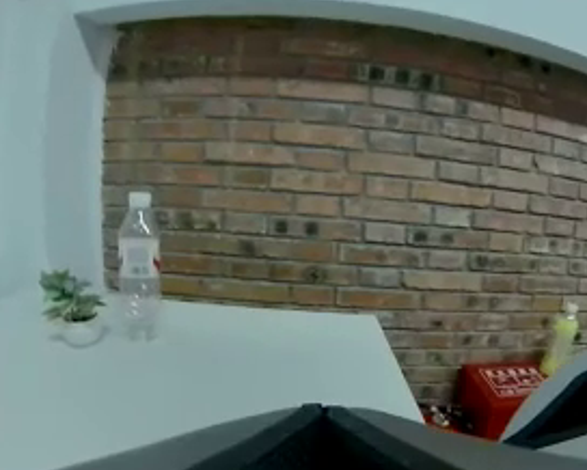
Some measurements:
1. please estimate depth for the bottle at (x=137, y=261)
Looks like 45.4 centimeters.
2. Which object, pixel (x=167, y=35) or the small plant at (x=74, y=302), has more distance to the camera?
Pixel (x=167, y=35) is farther.
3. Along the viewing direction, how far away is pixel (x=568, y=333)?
71.8 centimeters or so.
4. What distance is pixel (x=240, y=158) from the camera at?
About 80.6 centimeters.
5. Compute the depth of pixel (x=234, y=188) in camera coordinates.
It's 81.6 centimeters away.
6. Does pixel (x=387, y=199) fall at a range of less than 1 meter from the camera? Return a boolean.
True
